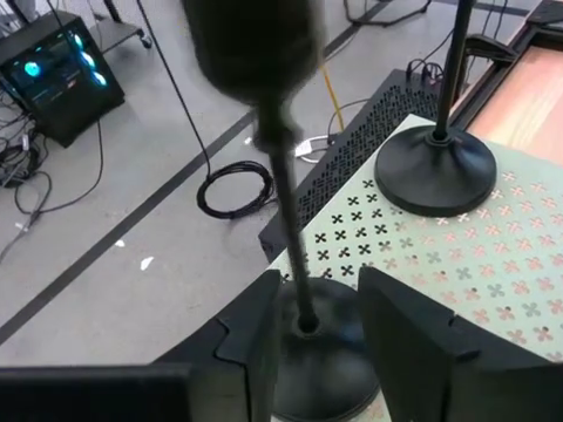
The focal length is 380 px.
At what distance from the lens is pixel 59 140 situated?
1.950 metres

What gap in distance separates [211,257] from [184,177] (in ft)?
1.472

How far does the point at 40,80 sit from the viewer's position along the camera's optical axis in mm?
1774

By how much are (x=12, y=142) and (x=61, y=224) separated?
2.393 ft

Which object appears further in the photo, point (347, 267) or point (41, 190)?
point (41, 190)

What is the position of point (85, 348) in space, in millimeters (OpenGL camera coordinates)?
(-654, -459, -1249)

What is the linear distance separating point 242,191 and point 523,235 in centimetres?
137.5

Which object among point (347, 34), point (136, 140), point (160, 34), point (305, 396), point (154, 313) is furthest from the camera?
point (160, 34)

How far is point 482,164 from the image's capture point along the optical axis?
0.204m

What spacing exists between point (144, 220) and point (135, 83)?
3.449 feet

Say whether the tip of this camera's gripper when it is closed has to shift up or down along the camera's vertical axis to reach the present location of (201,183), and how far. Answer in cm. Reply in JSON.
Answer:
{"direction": "up", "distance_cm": 13.7}

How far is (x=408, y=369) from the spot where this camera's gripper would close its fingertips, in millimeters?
41

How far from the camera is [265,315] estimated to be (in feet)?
0.248

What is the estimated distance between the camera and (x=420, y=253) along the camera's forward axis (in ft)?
0.623

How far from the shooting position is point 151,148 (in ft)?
5.931

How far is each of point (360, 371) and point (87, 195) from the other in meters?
1.793

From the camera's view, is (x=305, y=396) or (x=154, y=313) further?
(x=154, y=313)

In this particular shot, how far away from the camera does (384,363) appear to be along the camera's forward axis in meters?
0.087

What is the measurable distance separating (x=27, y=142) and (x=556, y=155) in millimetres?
2230

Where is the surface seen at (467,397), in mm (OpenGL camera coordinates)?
(27, -27, -54)

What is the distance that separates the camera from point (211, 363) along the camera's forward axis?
0.058 meters

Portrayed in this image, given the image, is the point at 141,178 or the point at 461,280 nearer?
the point at 461,280

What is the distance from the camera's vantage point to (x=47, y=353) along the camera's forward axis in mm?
1265

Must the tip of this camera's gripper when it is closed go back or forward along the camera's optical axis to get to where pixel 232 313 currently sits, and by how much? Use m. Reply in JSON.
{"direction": "back", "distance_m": 0.033}

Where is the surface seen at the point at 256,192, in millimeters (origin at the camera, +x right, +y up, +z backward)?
(-100, 72, -1514)

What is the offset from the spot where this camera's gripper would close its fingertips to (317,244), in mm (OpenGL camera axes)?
(9, 2, -94)

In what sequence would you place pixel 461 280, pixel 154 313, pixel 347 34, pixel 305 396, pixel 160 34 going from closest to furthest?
pixel 305 396
pixel 461 280
pixel 154 313
pixel 347 34
pixel 160 34
